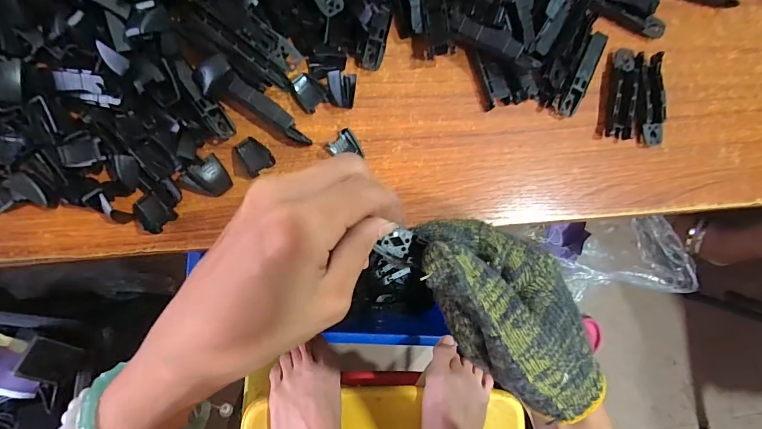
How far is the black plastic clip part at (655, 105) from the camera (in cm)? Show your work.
Edge pixels: (659, 52), (652, 146)
Real size ≈ 6.9 cm
Apparent size = √((659 − 652)² + (146 − 52)²) = 94 px
Focal length ≈ 390 px
Distance from the camera = focal length × real size / apparent size = 390 × 6.9 / 94 = 28.6 cm
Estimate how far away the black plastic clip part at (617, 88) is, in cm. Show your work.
Edge pixels: (624, 48), (616, 138)
Real size ≈ 6.5 cm
Apparent size = √((624 − 616)² + (138 − 48)²) = 90 px
Distance from the camera = focal length × real size / apparent size = 390 × 6.5 / 90 = 28.2 cm
